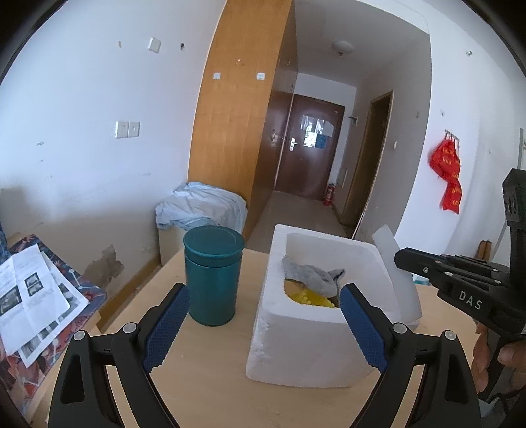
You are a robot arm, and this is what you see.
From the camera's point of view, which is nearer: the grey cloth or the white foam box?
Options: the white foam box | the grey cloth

the white foam box

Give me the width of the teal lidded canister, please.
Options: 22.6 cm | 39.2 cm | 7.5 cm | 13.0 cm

7.5 cm

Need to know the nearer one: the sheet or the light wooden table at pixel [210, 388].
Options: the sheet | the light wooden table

the sheet

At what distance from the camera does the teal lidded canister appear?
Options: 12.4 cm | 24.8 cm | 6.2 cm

24.8 cm

